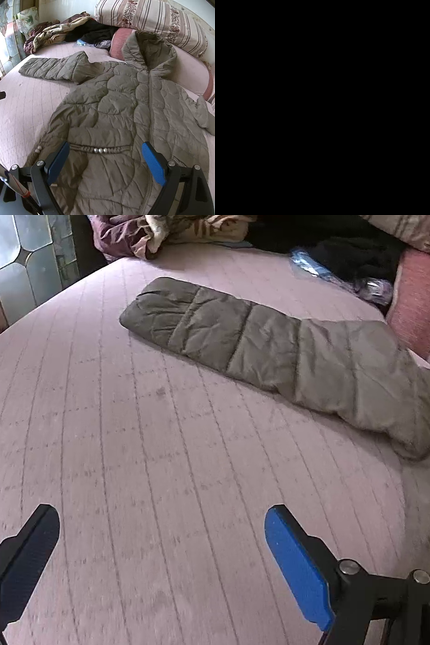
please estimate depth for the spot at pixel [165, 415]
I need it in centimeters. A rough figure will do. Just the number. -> 28
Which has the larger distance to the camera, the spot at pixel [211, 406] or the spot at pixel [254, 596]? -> spot at pixel [211, 406]
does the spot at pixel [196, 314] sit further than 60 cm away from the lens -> no
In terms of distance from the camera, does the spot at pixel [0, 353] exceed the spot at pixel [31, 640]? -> yes
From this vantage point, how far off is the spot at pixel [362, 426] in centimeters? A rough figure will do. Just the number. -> 28
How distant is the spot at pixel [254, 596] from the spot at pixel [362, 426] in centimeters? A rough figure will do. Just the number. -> 20
